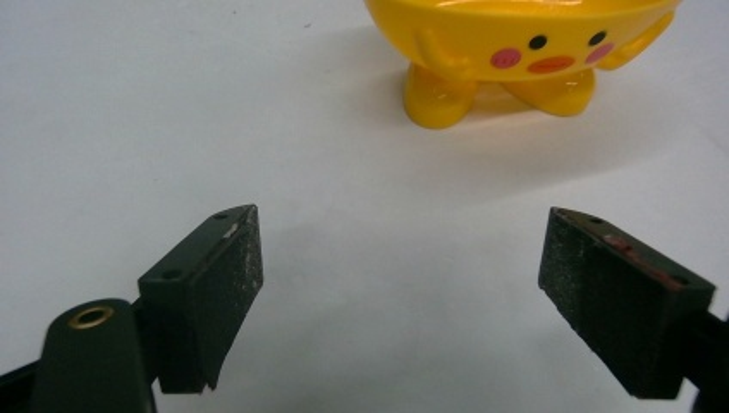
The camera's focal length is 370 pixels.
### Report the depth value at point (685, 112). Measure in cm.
I'd say 17.5 cm.

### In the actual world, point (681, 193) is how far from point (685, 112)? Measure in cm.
It's about 5.2 cm.

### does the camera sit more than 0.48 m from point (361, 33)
No

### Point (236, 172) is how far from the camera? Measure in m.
Depth: 0.151 m.

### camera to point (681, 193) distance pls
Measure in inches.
I'd estimate 5.9 in.

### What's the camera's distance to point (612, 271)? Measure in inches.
About 2.9 in from the camera.

